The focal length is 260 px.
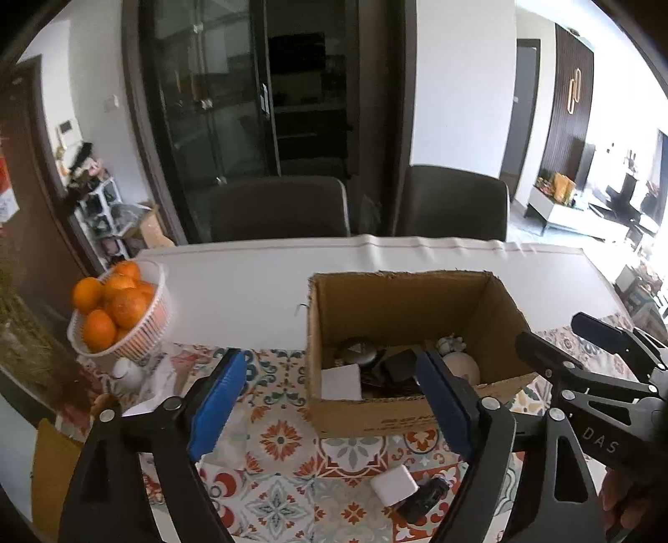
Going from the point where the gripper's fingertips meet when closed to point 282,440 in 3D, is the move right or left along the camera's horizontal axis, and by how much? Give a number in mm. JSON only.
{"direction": "left", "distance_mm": 62}

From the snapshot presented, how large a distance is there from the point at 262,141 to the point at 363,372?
1330 millimetres

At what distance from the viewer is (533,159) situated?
5.950 feet

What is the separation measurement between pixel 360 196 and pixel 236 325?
1.395 meters

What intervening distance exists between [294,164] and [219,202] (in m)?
2.591

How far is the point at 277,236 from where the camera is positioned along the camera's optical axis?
2.039 feet

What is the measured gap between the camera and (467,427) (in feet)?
0.219

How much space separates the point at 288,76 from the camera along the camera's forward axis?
2.319 meters

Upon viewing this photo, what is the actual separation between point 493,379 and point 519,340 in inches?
7.50

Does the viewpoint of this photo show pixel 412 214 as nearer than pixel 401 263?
No

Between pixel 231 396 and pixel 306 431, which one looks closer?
pixel 231 396

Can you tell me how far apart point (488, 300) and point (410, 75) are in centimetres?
116.8

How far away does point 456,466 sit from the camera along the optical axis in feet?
0.783

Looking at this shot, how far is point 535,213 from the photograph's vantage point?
196.1 cm

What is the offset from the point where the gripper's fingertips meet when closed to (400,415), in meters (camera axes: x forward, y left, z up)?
(0.076, -0.064, -0.085)

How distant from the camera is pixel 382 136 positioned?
1305 millimetres

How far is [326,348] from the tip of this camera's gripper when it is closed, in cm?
24.5

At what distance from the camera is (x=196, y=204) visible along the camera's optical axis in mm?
1487

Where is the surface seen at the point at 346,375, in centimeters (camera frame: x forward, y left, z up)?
(29.9, -1.9, -11.1)

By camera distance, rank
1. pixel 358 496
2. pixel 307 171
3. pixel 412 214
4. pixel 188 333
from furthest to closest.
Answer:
pixel 307 171 → pixel 412 214 → pixel 188 333 → pixel 358 496

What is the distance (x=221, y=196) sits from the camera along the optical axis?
597 millimetres

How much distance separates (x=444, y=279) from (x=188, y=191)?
1658mm

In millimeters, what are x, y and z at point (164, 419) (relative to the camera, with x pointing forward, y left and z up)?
(65, 57, -46)

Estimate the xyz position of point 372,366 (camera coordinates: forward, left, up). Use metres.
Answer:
(0.327, -0.055, -0.110)

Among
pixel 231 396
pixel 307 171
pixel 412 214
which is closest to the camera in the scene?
pixel 231 396

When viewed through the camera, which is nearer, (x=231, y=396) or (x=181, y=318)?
(x=231, y=396)

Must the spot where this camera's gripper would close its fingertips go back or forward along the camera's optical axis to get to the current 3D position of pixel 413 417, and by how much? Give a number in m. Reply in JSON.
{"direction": "forward", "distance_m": 0.085}
